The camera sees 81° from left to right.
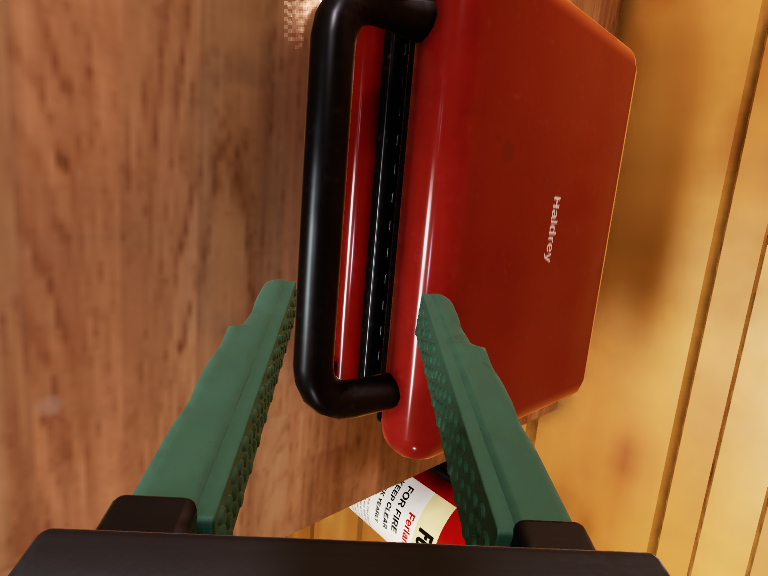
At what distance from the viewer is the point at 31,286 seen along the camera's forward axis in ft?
0.730

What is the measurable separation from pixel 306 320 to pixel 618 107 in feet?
0.964

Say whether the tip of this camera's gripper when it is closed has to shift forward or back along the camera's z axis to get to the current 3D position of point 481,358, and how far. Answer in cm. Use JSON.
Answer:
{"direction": "back", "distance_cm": 4.2}

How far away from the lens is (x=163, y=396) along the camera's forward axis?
27.5 cm

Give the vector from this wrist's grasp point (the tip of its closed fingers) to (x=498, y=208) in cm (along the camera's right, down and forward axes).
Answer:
(7.8, -5.4, 9.8)

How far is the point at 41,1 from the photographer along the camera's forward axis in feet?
0.675

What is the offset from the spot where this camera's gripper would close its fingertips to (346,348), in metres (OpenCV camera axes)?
(-0.016, 0.035, 0.143)

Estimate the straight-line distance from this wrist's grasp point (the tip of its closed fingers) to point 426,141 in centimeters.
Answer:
11.8

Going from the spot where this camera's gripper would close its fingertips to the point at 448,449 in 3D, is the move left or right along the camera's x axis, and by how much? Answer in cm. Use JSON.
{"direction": "right", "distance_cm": 2.5}

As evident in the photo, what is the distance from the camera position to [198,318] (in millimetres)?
281

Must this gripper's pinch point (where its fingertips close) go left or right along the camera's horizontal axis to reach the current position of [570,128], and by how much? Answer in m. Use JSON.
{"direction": "right", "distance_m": 0.136}

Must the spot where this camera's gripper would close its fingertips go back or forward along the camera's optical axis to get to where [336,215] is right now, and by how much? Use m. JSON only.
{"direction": "forward", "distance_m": 0.052}

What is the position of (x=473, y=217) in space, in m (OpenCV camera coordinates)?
(0.050, -0.040, 0.252)

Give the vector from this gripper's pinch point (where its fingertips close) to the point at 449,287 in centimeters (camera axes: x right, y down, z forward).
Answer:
(4.7, -0.8, 8.5)

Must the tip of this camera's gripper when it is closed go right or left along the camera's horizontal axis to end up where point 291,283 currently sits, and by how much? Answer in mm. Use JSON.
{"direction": "left", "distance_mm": 23}

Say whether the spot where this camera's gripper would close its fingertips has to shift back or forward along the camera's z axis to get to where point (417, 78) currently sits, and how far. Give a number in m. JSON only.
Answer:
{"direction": "forward", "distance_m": 0.078}

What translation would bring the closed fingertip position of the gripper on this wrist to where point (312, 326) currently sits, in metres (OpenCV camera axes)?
(-0.026, 0.012, 0.058)

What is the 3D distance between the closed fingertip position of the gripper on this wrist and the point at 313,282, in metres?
0.060

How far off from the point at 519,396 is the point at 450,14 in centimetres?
24.7

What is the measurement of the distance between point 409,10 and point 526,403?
0.267 meters
